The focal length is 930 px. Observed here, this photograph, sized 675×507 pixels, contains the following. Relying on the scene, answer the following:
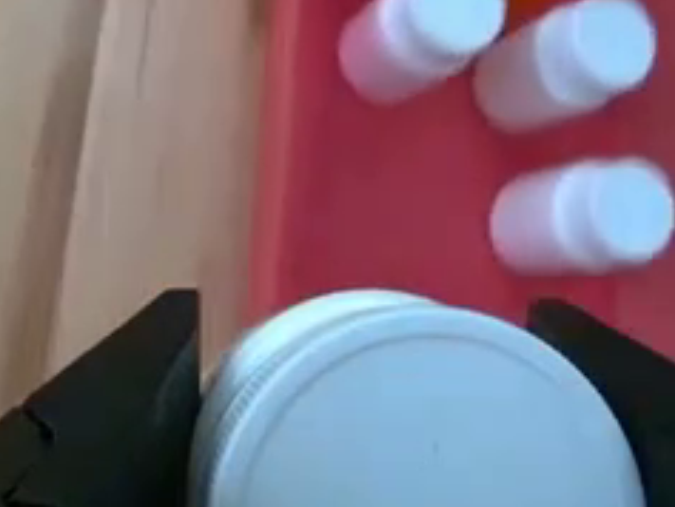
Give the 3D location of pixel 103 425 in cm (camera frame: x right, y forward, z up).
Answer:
(-1.8, 7.2, -1.3)

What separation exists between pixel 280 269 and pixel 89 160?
8.3cm

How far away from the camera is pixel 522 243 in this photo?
0.377 metres

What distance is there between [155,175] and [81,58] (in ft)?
0.173

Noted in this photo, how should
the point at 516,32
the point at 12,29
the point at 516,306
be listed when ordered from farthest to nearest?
the point at 516,306
the point at 516,32
the point at 12,29

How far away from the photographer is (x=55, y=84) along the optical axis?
0.340 metres

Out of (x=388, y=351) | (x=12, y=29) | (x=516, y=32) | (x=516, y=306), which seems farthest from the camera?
(x=516, y=306)

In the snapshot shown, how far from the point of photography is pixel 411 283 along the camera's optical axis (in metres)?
0.382

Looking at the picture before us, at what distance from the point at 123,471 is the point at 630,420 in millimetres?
43

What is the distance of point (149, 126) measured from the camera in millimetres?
352

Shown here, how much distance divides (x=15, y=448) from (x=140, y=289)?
283 mm

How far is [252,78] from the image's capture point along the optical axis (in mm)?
367

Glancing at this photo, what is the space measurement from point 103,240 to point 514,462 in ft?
0.938

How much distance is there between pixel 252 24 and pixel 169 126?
0.055 metres

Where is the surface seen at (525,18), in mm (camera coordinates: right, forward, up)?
(81, 398, 102)

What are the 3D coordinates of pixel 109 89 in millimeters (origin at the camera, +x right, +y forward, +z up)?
(-88, 347, 63)

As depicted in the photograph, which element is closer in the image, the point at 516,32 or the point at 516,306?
the point at 516,32

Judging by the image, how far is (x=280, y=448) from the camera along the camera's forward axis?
0.245ft

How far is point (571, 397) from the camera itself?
0.260 ft

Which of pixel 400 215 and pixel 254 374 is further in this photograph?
pixel 400 215

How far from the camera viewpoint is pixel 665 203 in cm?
33.9

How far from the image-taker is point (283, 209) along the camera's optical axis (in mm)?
355
